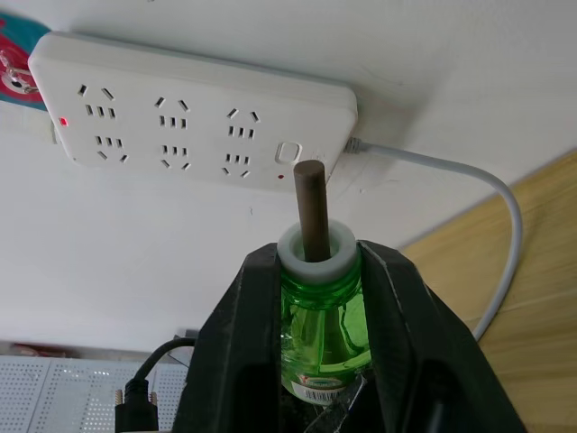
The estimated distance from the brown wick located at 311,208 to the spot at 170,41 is 167 mm.
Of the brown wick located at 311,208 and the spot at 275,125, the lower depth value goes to the brown wick located at 311,208.
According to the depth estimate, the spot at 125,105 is 200 mm from the camera.
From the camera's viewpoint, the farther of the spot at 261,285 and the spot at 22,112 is the spot at 22,112.
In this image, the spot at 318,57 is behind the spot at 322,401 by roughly 92 mm.
